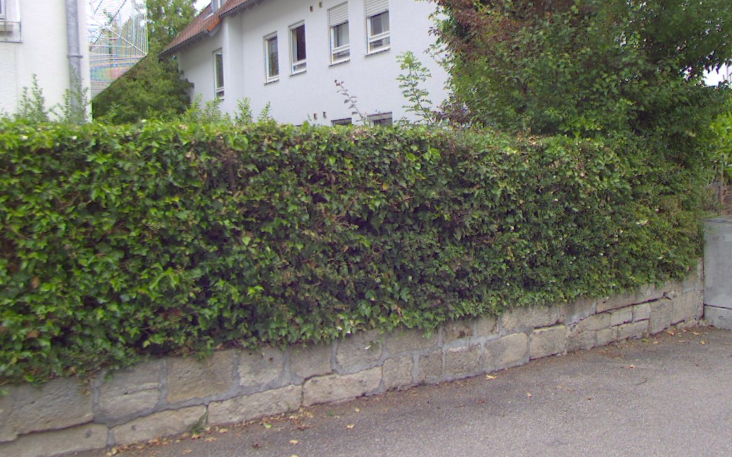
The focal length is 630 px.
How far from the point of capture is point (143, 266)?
10.4 feet

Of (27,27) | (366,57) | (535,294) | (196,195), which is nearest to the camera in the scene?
(196,195)

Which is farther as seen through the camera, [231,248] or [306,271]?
[306,271]

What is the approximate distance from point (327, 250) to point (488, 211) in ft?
4.37

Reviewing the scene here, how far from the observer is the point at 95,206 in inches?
118

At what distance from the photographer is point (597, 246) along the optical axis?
5.42m

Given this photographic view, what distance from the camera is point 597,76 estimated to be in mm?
5535

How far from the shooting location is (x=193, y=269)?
333cm

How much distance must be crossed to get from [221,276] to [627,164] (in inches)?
154

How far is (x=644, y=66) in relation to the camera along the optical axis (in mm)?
5708

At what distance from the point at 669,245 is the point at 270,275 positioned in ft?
14.3

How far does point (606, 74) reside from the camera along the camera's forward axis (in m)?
5.38

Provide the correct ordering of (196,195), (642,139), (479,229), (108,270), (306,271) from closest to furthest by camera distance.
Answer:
(108,270), (196,195), (306,271), (479,229), (642,139)

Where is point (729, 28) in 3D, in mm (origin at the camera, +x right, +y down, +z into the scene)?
(3277, -1741, 5695)

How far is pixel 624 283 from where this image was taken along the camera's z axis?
5.60 metres

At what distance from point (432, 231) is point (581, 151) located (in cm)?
166

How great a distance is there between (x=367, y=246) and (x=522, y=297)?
1.47 metres

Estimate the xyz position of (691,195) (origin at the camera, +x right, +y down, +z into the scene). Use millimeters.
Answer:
(3162, -309, 6229)

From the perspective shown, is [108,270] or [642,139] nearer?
[108,270]

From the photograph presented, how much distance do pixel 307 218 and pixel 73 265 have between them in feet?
4.27

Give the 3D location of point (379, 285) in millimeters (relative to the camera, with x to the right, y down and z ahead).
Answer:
(82, 351, 4081)

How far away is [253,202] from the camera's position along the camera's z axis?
3.45 meters

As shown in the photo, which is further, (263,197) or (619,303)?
(619,303)
